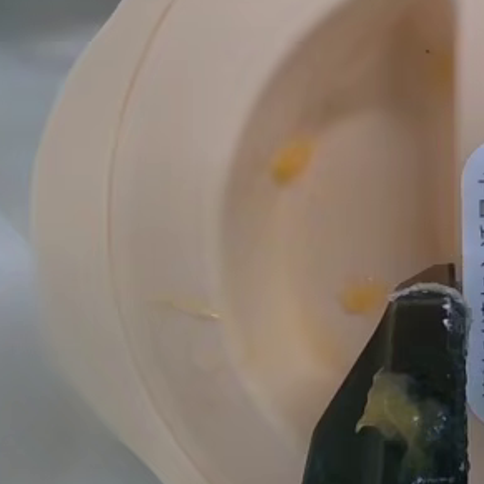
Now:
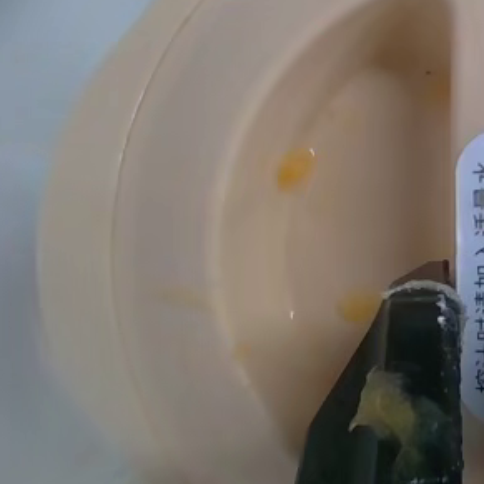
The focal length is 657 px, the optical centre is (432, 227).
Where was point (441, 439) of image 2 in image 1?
on the gripper
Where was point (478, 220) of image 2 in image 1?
moved
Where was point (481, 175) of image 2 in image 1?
moved
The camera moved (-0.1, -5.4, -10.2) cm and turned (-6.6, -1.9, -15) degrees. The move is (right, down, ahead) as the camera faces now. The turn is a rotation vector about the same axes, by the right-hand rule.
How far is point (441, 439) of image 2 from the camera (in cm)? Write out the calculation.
Match in image 1: it moves with the camera, so can't triangulate
Depth ≈ 6.3 cm
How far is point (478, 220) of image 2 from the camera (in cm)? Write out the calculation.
Match in image 1: it moved, so can't triangulate
Depth ≈ 9.5 cm
